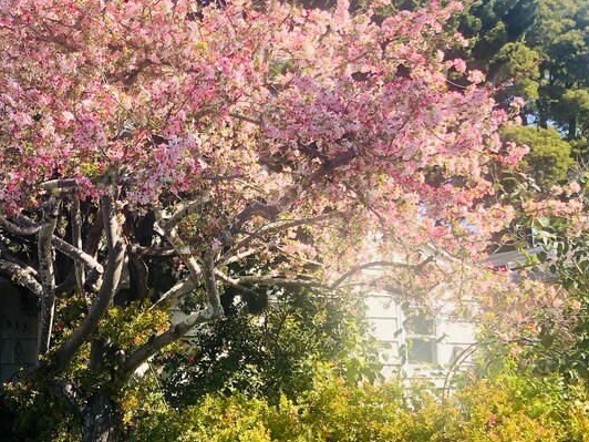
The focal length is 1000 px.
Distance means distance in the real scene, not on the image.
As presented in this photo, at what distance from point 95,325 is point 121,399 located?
1.92 ft

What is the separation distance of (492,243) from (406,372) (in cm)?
257

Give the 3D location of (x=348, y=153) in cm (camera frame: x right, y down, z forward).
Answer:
(29, -38, 578)

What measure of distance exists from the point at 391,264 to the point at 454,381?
68.0 inches

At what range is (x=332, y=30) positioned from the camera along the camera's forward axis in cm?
799

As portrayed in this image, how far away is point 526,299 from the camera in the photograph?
316 inches

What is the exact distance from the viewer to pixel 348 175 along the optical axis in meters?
5.81

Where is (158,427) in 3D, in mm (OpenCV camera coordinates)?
(-949, 1448, 6947)

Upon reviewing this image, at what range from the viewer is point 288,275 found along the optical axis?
28.1 feet

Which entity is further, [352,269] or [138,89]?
[352,269]

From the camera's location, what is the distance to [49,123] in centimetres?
574

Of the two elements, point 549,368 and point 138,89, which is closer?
point 138,89

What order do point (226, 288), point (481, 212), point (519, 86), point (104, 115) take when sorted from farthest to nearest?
1. point (519, 86)
2. point (226, 288)
3. point (481, 212)
4. point (104, 115)

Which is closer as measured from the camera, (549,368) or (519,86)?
(549,368)

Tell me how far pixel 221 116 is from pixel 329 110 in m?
0.85

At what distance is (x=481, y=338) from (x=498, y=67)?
39.9 feet

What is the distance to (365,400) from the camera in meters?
7.20

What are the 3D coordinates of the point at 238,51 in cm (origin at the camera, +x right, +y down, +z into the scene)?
(-36, -108, 645)

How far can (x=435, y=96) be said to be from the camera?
19.2 ft

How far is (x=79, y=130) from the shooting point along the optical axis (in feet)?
19.0

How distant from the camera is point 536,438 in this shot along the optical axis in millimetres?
6748

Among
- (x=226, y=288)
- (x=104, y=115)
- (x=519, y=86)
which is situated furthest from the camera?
(x=519, y=86)

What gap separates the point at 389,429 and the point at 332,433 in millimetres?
421
